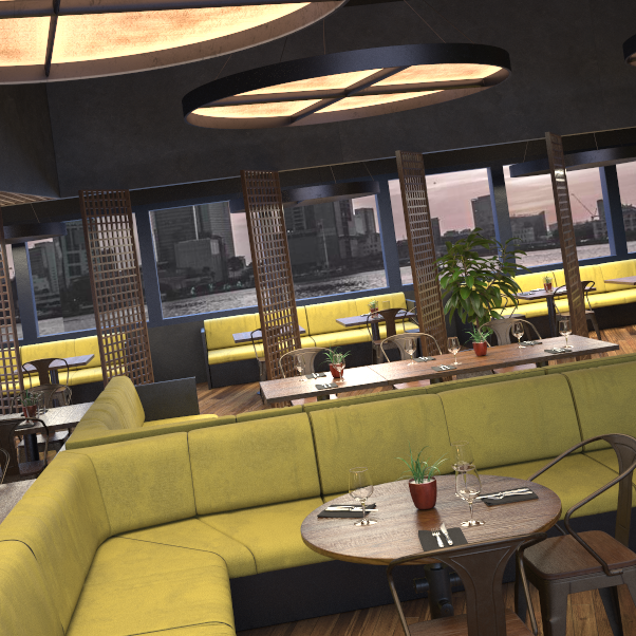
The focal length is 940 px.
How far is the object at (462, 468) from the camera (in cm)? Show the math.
Edges: (459, 443), (467, 495)
Real size ≈ 21.3 cm
Size in pixels = √((467 - 459)² + (495 - 443)²) = 53 px
Distance = focal length · real size / size in pixels = 940 · 21.3 / 53 = 377.8 cm
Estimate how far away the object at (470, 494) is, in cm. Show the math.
Edges: (466, 462), (471, 526)
Real size ≈ 23.6 cm
Size in pixels = √((471 - 466)² + (526 - 462)²) = 64 px
Distance = focal length · real size / size in pixels = 940 · 23.6 / 64 = 346.6 cm
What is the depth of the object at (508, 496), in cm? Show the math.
Edges: (482, 501), (534, 492)
Real size ≈ 20.6 cm
Size in pixels = √((534 - 482)² + (501 - 492)²) = 53 px
Distance = focal length · real size / size in pixels = 940 · 20.6 / 53 = 365.4 cm
